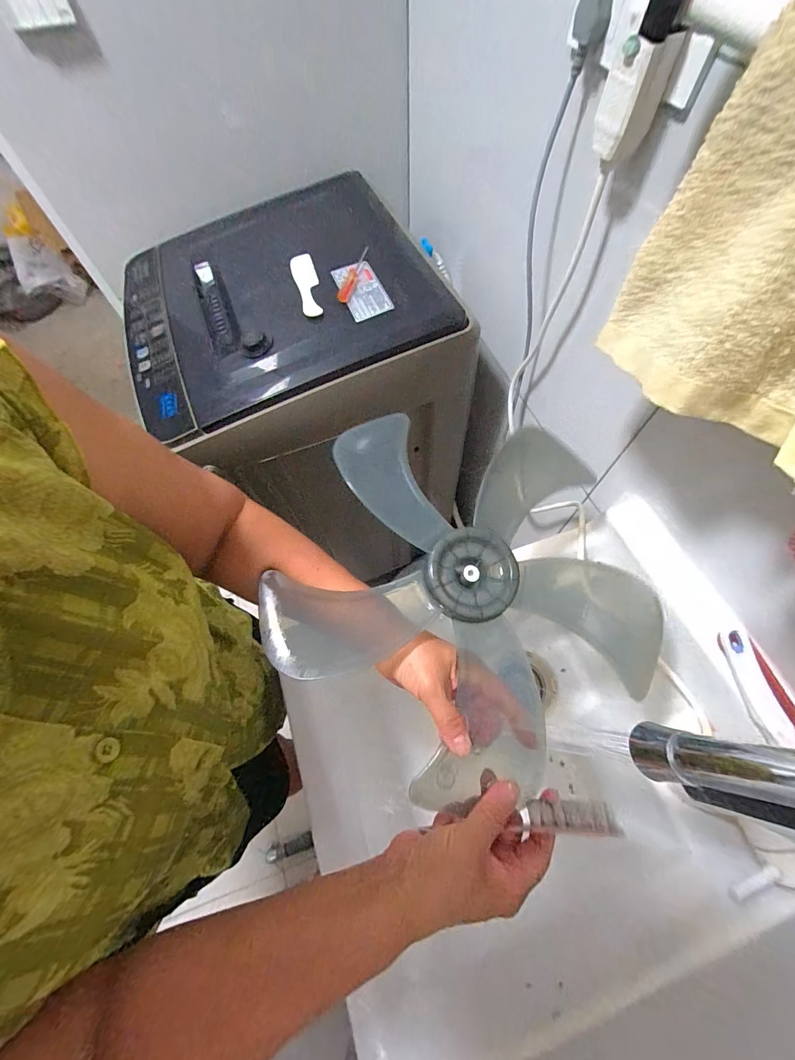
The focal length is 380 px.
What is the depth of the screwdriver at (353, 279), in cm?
59.3
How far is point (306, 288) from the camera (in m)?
0.588
